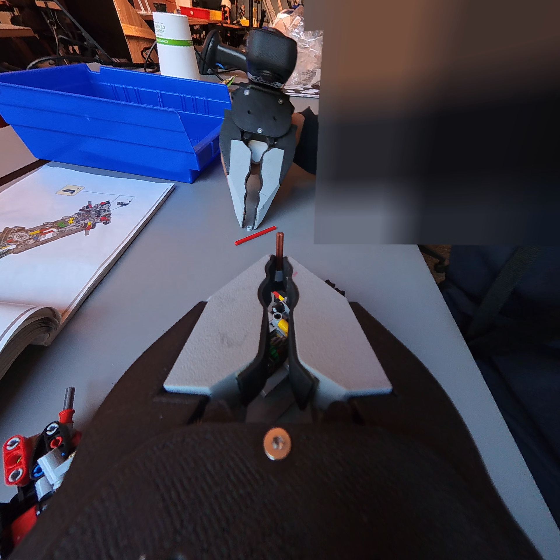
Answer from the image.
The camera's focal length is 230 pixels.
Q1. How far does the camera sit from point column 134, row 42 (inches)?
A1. 89 inches

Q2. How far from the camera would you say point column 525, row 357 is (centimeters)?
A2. 20 centimeters

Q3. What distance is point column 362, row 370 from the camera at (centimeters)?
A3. 7 centimeters

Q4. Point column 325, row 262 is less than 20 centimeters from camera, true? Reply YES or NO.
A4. NO

